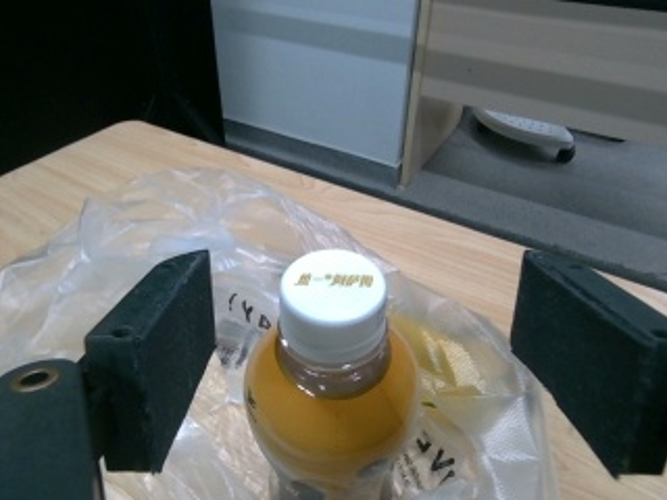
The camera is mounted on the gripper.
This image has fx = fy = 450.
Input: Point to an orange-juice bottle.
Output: (332, 392)
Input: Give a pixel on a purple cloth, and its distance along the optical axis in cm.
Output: no purple cloth visible
